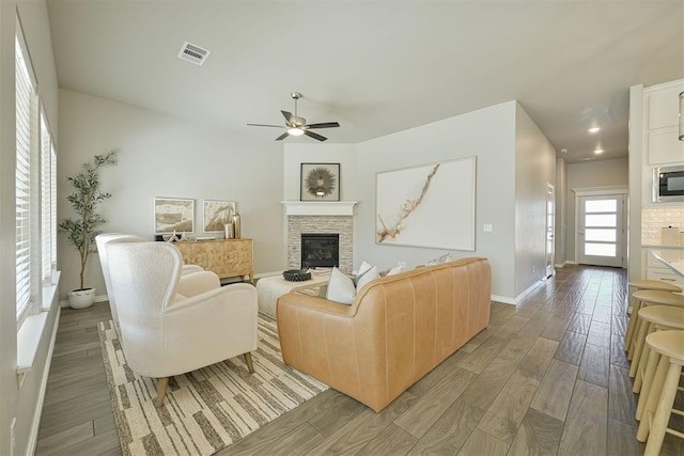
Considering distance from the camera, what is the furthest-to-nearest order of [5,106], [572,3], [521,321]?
[521,321] → [572,3] → [5,106]

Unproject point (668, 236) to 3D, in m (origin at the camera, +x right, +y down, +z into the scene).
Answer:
(3.98, 0.10, 3.39)

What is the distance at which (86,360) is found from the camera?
8.02ft

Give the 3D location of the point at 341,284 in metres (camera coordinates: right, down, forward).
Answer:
(0.00, 0.41, 2.01)

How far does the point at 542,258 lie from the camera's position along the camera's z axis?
5500 mm

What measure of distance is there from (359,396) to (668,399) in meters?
1.54

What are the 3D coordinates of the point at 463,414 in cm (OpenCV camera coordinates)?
(77, 118, 176)

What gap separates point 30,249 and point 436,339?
2.96m

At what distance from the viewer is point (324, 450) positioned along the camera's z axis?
58.5 inches

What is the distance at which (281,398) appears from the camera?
191 centimetres

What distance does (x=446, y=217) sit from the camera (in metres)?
4.80

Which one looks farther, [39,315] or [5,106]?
[39,315]

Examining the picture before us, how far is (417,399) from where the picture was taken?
189 cm

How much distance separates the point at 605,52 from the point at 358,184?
426 cm

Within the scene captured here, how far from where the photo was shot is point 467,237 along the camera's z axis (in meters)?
4.55

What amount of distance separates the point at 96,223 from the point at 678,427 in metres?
6.23

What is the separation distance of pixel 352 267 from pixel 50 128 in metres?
5.19

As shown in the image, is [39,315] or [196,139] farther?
[196,139]

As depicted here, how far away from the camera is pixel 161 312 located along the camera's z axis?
69.7 inches

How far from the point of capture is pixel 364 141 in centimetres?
614

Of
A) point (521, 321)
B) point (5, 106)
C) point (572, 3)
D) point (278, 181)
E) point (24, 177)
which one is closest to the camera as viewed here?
point (5, 106)

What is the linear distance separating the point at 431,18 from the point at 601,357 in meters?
3.37
